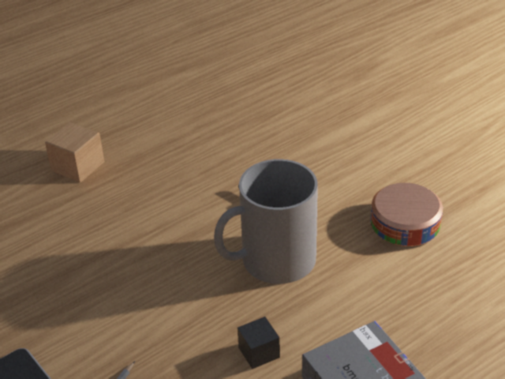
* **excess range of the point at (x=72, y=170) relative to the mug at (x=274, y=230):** 196 mm
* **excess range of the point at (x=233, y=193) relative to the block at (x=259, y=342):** 232 mm
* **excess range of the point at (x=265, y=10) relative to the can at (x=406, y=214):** 447 mm
